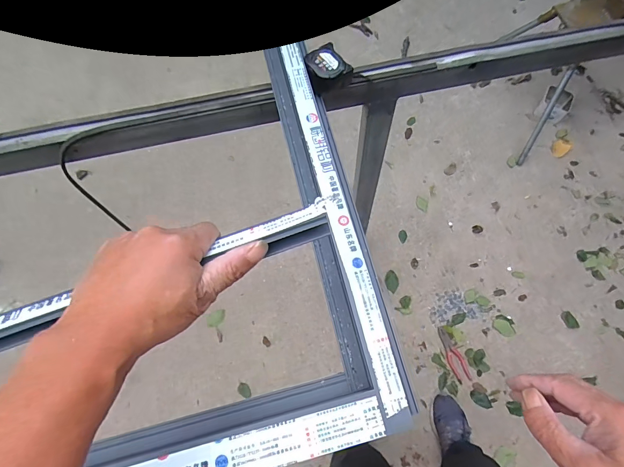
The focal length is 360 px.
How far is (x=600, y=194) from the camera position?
142.1cm

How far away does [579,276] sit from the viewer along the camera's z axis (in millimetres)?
1322

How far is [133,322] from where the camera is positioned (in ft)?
0.87

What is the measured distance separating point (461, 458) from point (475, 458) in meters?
0.05

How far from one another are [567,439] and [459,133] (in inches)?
57.76

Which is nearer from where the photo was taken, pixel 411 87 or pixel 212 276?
pixel 212 276

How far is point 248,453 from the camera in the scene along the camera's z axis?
35.2 centimetres

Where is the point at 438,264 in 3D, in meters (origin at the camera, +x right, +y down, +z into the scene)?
(0.488, 0.118, 1.348)

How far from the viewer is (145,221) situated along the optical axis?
1.38m

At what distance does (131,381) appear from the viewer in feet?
4.07

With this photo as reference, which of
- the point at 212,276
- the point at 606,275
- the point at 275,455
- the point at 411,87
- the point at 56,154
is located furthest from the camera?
the point at 606,275

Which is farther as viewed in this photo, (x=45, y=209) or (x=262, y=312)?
(x=45, y=209)

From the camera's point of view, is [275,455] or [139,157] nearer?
[275,455]

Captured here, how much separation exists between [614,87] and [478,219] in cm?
94.0

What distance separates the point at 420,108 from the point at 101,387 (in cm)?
160.6

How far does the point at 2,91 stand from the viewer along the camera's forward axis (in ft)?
5.58

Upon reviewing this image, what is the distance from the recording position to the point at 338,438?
0.35m

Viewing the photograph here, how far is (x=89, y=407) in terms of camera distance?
23.6 cm

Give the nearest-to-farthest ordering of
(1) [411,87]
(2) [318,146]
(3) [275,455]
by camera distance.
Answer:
(3) [275,455] < (2) [318,146] < (1) [411,87]

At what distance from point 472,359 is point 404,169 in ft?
2.53

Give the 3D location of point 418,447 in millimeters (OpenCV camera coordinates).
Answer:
(350, 702, 1154)

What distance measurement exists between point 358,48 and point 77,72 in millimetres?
1315

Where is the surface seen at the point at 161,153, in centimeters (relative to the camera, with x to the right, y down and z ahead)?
(-61.9, -33.0, 152.2)
